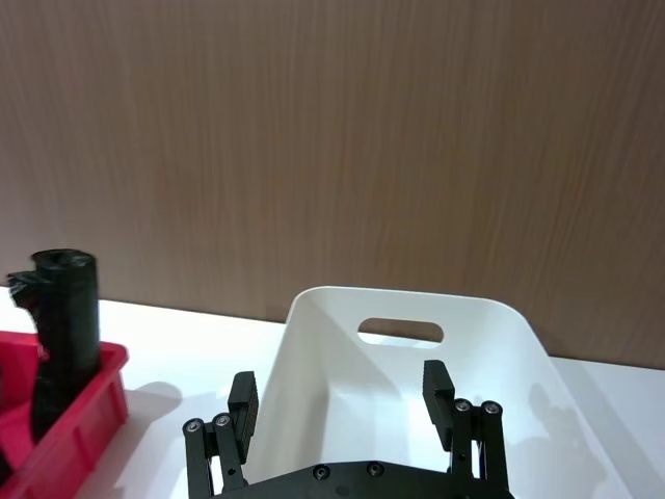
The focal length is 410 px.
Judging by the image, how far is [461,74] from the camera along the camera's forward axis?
0.366 meters

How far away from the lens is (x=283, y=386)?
0.300 meters

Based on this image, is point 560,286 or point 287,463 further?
point 560,286

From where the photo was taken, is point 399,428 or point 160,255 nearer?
point 399,428

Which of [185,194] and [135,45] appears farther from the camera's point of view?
[185,194]

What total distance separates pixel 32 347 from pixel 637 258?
1.911ft

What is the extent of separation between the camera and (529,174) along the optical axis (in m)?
0.393

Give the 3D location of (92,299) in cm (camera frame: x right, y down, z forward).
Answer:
(-17.9, 3.8, 30.6)

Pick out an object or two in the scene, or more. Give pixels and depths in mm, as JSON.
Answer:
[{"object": "white box", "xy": [313, 375], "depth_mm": 390}]

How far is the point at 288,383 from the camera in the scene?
1.031 ft

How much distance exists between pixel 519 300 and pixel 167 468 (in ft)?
1.260

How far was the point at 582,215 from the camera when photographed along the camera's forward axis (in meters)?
0.402

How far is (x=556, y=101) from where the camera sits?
0.362 metres

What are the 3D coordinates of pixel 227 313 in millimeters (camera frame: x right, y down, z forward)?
(-134, 82, 528)

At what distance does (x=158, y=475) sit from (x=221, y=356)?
5.78 inches

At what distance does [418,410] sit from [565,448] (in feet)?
0.514

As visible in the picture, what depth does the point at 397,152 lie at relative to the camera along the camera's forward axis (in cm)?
40.4

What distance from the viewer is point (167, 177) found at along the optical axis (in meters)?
0.457
